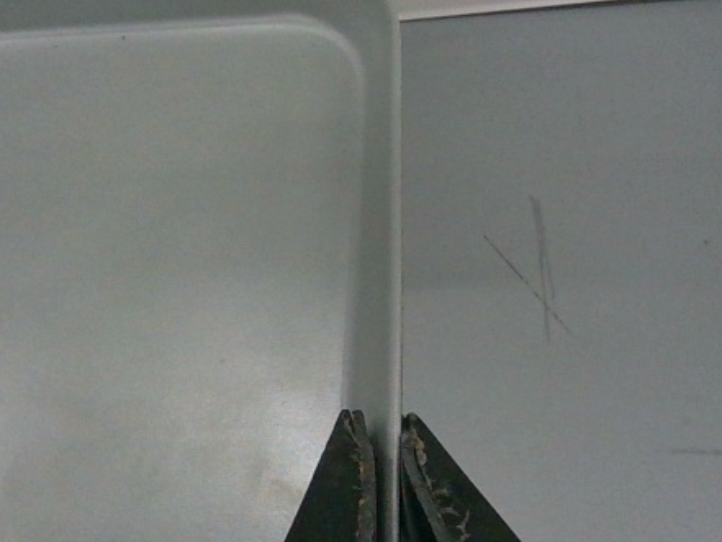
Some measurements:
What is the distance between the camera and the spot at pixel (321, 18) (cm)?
Roughly 15.2 centimeters from the viewpoint.

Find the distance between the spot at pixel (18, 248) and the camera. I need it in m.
Close to 0.128 meters.

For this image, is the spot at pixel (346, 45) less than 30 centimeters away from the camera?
yes

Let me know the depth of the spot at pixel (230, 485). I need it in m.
About 0.103 meters from the camera.

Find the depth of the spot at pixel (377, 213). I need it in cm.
Maybe 11.1 centimeters.

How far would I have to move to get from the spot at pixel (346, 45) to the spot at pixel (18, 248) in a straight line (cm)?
Just about 8.4 centimeters.

